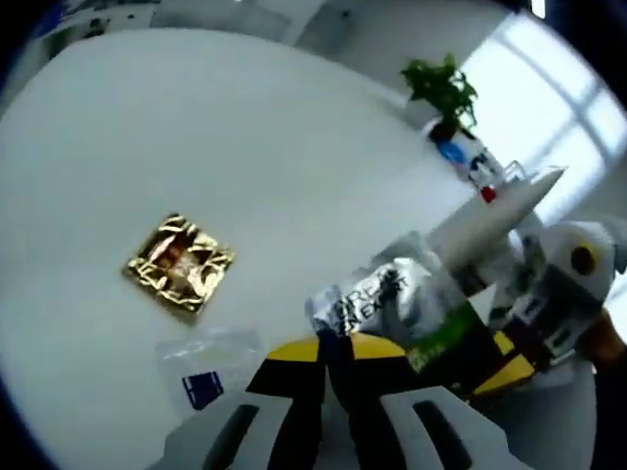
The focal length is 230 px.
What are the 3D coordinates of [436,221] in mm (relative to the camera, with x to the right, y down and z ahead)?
(211, -23, 357)

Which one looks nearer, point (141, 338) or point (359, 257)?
point (141, 338)

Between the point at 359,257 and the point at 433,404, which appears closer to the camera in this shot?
the point at 433,404

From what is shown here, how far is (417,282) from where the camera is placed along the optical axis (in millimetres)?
136

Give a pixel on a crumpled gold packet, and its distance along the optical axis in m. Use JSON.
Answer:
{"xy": [179, 265], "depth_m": 0.136}

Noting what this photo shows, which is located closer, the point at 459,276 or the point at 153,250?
the point at 153,250

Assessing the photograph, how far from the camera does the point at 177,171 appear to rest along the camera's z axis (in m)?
0.176

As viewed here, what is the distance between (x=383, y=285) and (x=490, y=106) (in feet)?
7.729

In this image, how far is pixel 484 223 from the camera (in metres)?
0.129

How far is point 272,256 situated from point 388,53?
2644 mm

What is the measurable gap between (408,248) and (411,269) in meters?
0.016

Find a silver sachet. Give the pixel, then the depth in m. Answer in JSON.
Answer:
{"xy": [386, 294], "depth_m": 0.135}

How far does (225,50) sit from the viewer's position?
0.428m

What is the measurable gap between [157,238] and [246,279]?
0.240 feet

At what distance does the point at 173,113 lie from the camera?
0.215 meters

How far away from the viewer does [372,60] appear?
6.215 feet

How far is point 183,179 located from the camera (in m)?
0.176

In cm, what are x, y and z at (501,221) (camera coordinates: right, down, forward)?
(12.3, -0.9, 11.6)

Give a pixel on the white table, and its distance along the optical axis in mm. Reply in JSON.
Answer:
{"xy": [173, 132], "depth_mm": 199}

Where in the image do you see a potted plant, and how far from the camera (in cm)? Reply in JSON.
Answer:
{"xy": [441, 84], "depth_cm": 66.5}

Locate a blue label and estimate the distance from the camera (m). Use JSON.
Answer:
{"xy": [203, 389], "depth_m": 0.099}

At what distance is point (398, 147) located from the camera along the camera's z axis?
49.1cm
